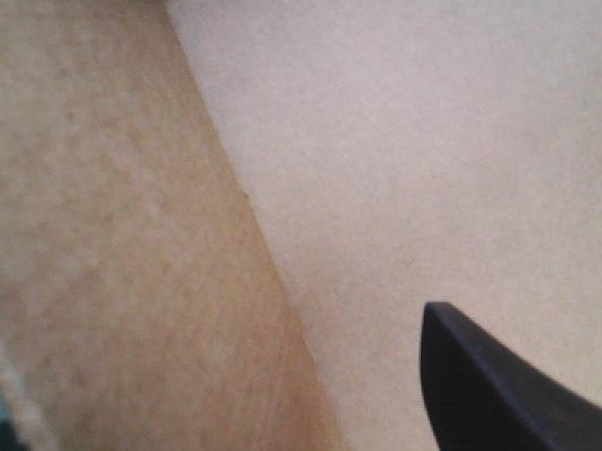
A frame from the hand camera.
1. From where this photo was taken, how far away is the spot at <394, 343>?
Estimated at 0.188 m.
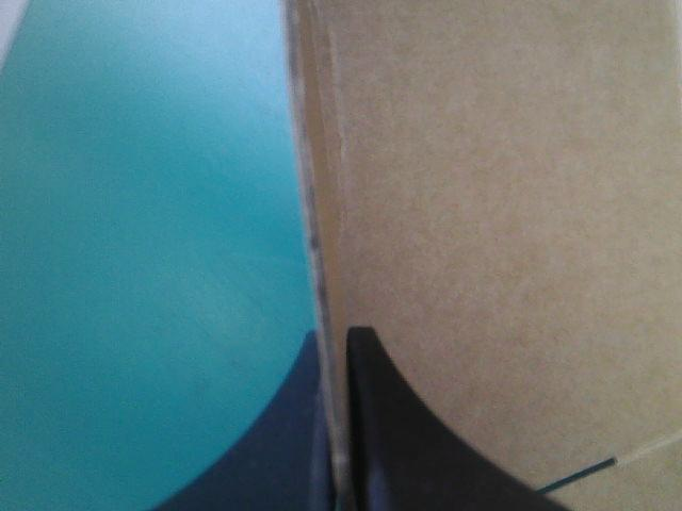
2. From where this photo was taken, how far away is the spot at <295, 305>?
Estimated at 0.346 m.
